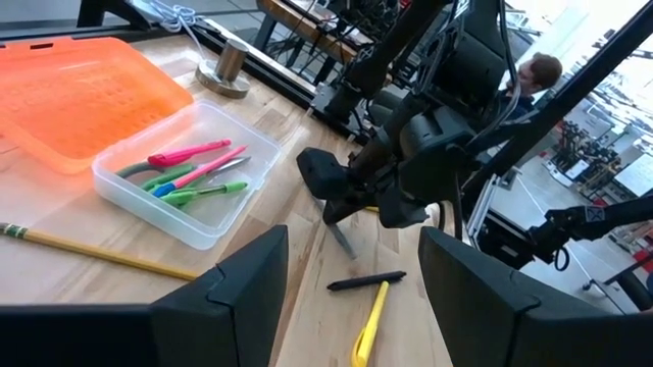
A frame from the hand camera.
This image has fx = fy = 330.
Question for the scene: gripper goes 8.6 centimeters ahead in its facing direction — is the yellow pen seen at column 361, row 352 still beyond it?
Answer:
Yes.
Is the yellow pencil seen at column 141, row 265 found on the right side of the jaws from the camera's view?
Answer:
No.
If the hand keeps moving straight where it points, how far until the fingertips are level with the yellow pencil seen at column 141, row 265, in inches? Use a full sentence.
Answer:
Along the gripper's pointing direction, the yellow pencil seen at column 141, row 265 lies ahead of the fingertips by 5.4 inches.
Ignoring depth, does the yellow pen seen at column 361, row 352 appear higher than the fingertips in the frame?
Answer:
No.
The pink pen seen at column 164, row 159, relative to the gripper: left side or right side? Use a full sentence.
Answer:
Compared with the jaws, the pink pen seen at column 164, row 159 is off to the left.
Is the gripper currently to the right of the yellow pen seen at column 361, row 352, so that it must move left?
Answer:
No.
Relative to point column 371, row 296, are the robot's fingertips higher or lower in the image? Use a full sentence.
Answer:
The robot's fingertips are higher in the image.
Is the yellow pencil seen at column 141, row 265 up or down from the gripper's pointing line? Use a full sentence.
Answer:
To aim directly at the yellow pencil seen at column 141, row 265, the end effector must shift, in its own frame, down.
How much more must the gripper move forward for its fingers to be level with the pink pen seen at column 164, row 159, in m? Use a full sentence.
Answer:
Moving straight along its axis, the tool tip reaches the level of the pink pen seen at column 164, row 159 after 0.246 meters.
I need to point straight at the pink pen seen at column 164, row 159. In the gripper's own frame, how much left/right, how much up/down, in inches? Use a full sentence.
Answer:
To center the pink pen seen at column 164, row 159 on the tool axis, the gripper moves 7.4 inches to the left and 1.5 inches down.
